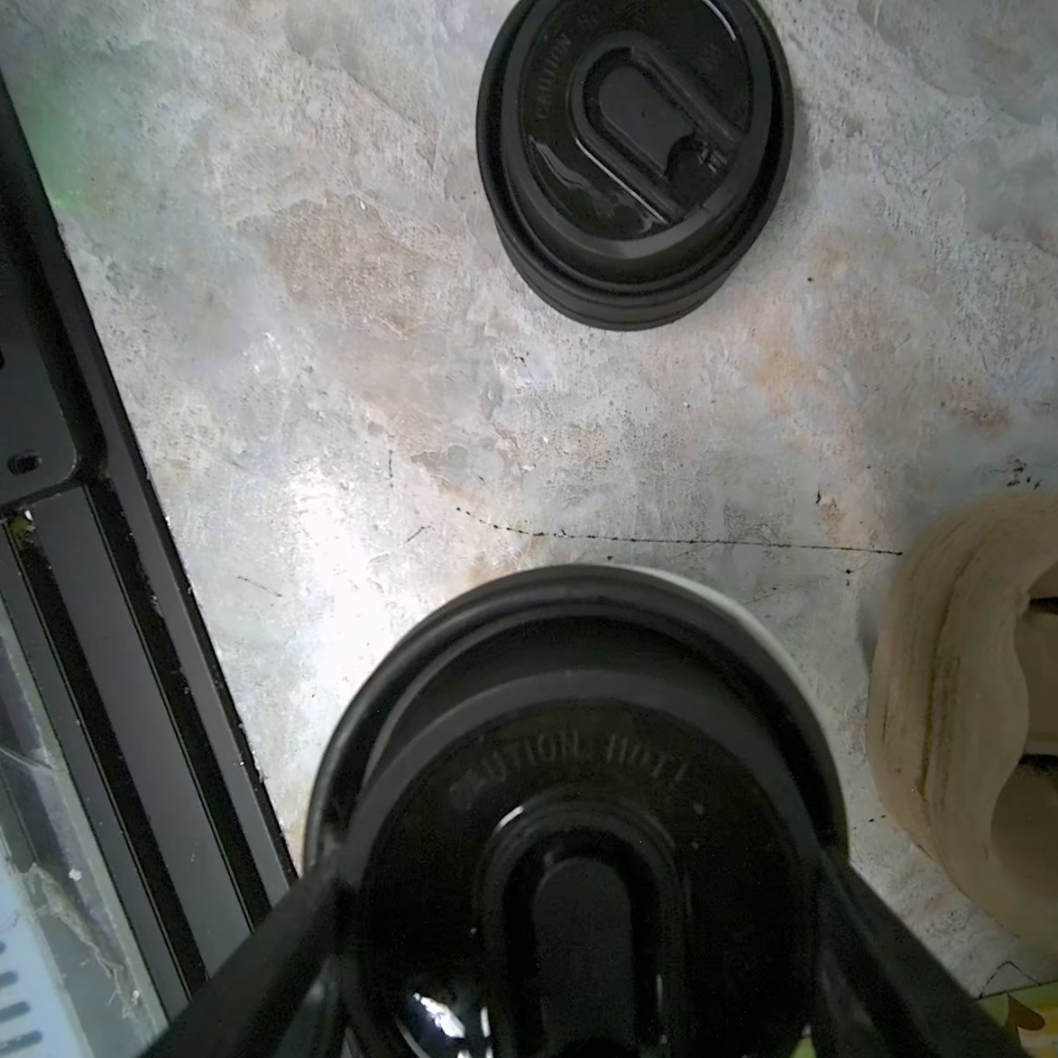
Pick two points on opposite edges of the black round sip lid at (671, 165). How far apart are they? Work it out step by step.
Physical span ≈ 8.7 cm
Endpoints: (480, 165), (787, 165)
Span in pixels = 787 - 480 = 307 px
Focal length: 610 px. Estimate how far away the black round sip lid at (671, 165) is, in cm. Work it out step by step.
Depth = focal length * physical span / span in pixels = 610 * 8.7 / 307 = 17.3 cm
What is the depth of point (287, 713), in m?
0.21
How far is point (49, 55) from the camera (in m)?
0.20
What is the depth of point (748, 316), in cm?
20.7
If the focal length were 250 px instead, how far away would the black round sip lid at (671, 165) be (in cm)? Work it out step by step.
Depth = focal length * physical span / span in pixels = 250 * 8.7 / 307 = 7.1 cm
